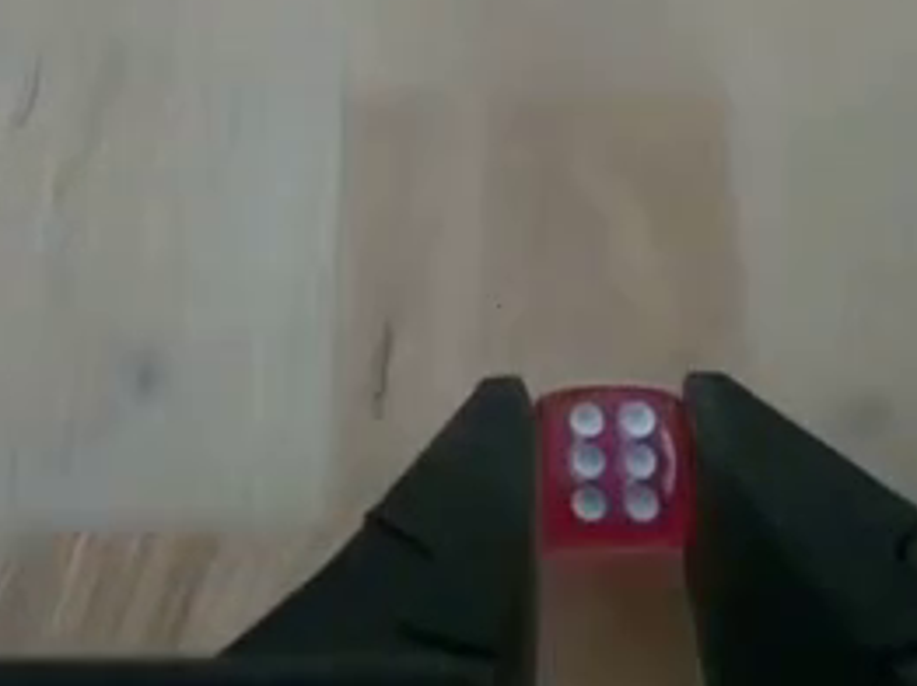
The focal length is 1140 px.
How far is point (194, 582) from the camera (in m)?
0.110
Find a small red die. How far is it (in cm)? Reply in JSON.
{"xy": [614, 425], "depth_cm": 10.2}
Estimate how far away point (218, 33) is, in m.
0.131
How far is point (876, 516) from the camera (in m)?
0.075
